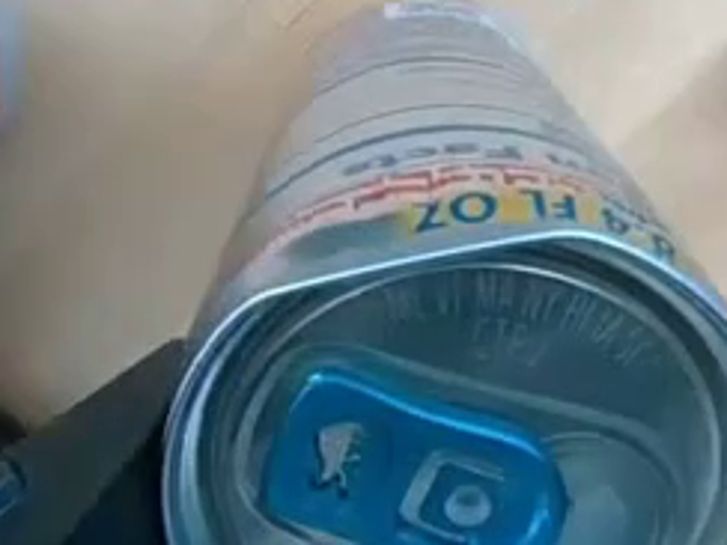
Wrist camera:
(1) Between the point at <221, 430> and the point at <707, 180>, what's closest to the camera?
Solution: point at <221, 430>
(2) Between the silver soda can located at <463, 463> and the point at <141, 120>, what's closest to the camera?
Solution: silver soda can located at <463, 463>
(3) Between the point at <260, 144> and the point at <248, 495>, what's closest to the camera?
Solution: point at <248, 495>
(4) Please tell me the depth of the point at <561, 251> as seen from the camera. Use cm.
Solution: 8.0
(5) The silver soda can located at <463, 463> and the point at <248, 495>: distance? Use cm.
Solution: 1.9
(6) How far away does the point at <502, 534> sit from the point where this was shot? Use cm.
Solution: 8.6
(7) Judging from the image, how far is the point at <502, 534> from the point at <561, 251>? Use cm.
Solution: 2.6
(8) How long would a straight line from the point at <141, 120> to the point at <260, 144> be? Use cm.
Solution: 3.0
